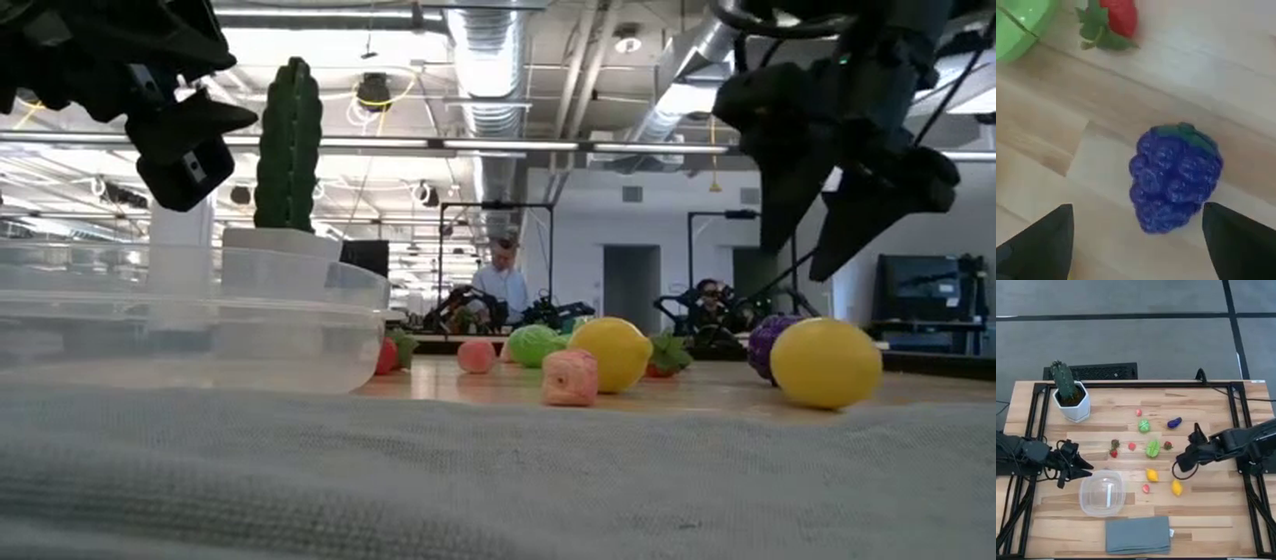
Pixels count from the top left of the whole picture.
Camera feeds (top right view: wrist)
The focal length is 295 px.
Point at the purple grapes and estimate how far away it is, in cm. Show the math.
Pixel: (1176, 176)
Endpoints: (1174, 124), (1178, 227)
Apparent size = √((1178 - 1174)² + (227 - 124)²) = 103 px
Real size ≈ 5.5 cm
Depth = focal length × real size / apparent size = 295 × 5.5 / 103 = 15.8 cm
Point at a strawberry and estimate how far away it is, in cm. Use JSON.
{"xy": [1112, 18], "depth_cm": 16.2}
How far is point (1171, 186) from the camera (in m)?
0.14
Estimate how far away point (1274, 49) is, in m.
0.17
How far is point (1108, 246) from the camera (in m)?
0.20
